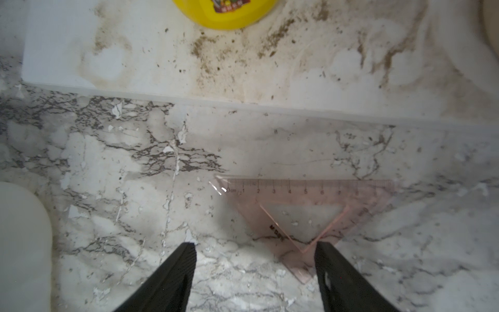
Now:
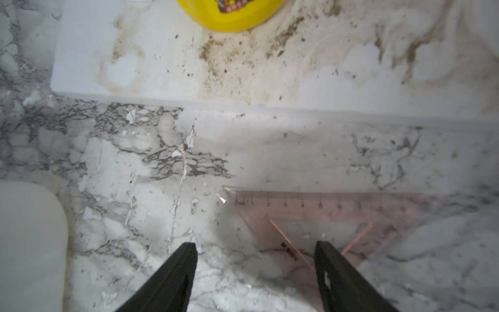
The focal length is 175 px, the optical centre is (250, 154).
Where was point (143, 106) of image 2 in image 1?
[130, 100]
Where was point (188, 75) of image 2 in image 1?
[180, 71]
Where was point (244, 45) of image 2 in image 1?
[237, 44]
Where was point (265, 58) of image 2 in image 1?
[257, 58]
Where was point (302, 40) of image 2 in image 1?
[293, 42]
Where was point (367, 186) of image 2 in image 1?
[348, 178]
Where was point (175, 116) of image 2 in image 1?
[165, 111]
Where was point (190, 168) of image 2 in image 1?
[183, 164]
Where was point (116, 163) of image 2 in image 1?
[103, 159]
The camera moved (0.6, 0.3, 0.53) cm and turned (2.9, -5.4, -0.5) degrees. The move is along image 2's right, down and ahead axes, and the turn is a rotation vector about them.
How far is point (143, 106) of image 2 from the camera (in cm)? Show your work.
Match in image 1: (130, 100)
Lens distortion: small
Without the rotation = (130, 100) rotated by (-2.9, 5.4, 0.5) degrees = (155, 111)
Parallax in x = 155 - 143 = 12 px
Pixels from centre = 155 - 250 = -95 px
Depth = (focal length * move right - pixels from centre * move ahead) / parallax = (175 * 0.6 - (-95) * 0.53) / 12 = (105 - (-50.35)) / 12 = 155.35 / 12 = 12.9 cm
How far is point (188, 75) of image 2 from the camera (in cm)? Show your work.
Match in image 1: (180, 71)
Lens distortion: small
Without the rotation = (180, 71) rotated by (-2.9, 5.4, 0.5) degrees = (200, 84)
Parallax in x = 200 - 188 = 12 px
Pixels from centre = 200 - 250 = -50 px
Depth = (focal length * move right - pixels from centre * move ahead) / parallax = (175 * 0.6 - (-50) * 0.53) / 12 = (105 - (-26.5)) / 12 = 131.5 / 12 = 11.0 cm
